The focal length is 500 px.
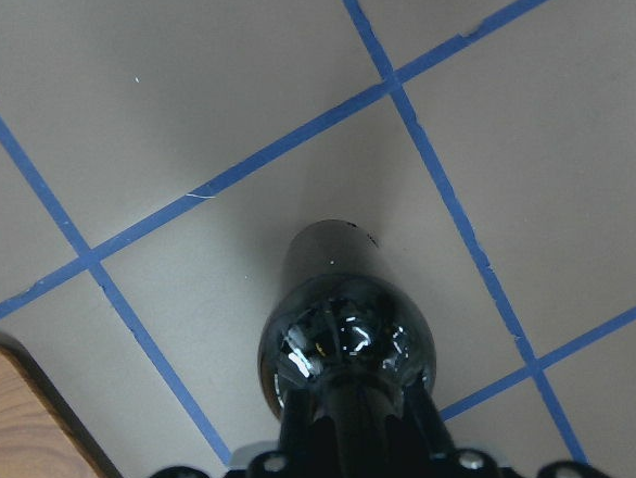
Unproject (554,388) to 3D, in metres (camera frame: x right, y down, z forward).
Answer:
(0.186, 0.118, 0.395)

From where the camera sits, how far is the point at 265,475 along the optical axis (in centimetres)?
11.0

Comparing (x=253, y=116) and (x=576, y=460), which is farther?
(x=576, y=460)

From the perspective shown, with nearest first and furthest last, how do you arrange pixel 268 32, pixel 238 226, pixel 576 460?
pixel 268 32 → pixel 238 226 → pixel 576 460

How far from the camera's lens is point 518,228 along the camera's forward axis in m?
0.366

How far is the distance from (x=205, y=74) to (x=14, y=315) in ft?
0.723

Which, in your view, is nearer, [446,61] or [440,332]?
[446,61]

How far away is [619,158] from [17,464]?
50.4 cm

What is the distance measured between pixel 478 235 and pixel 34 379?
1.130ft

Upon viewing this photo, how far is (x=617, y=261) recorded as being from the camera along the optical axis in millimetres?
375

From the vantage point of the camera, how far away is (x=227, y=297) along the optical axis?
367 mm

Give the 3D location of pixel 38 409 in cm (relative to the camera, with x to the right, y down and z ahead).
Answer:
(-21.0, 12.8, 37.7)

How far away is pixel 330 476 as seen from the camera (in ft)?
0.391

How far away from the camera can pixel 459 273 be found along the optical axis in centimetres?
37.1

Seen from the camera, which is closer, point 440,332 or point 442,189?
point 442,189

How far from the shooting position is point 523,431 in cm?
40.1

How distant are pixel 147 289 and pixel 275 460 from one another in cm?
27.3

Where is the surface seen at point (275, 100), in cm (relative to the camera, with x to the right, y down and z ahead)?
(-2.9, -9.4, 33.9)

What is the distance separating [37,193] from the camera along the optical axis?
0.345 meters

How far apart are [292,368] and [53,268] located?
9.68 inches

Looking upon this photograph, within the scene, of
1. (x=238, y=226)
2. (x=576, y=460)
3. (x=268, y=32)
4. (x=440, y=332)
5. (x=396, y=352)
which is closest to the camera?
(x=396, y=352)

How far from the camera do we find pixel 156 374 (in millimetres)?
377

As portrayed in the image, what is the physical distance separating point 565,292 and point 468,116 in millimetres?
153
